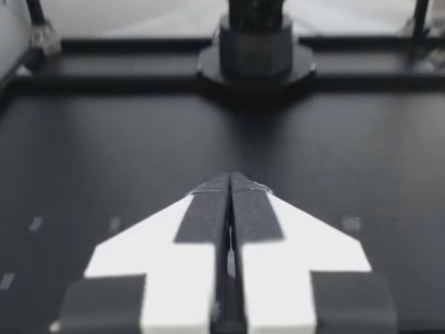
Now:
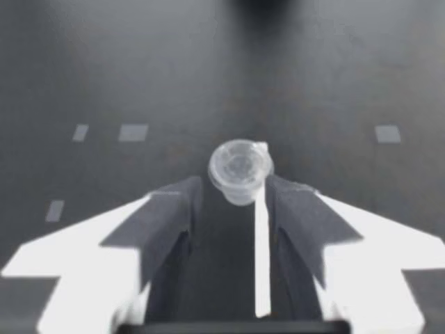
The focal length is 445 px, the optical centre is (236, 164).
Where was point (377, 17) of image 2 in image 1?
[344, 134]
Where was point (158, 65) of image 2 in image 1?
[175, 172]
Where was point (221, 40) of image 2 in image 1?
[224, 153]
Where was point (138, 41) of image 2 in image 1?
[159, 153]
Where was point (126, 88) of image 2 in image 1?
[151, 189]
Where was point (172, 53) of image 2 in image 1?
[186, 162]
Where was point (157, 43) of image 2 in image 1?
[175, 155]
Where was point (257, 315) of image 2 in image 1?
out of view
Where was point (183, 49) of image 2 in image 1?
[195, 160]
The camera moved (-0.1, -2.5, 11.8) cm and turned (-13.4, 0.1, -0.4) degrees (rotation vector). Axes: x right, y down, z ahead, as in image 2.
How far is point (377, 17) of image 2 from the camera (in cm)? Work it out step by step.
In image 1: (344, 134)
Lens distortion: small
With the camera's turn undone = (344, 134) rotated by (13.4, -0.1, 0.4) degrees = (349, 27)
Parallax in x = 349 - 377 = -28 px
Pixels from centre = 349 - 236 = 113 px
Depth = (focal length × move right - pixels from centre × move ahead) / parallax = (445 × (-0.1) - 113 × 11.8) / (-28) = (-44.5 - 1333.4) / (-28) = -1377.9 / (-28) = 49.2 cm
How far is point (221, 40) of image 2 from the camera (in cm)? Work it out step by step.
In image 1: (224, 153)
Lens distortion: small
With the camera's turn undone = (224, 153) rotated by (13.4, -0.1, 0.4) degrees = (223, 46)
Parallax in y = 46 - 40 = 6 px, too small to triangulate
Depth ≈ 46.4 cm
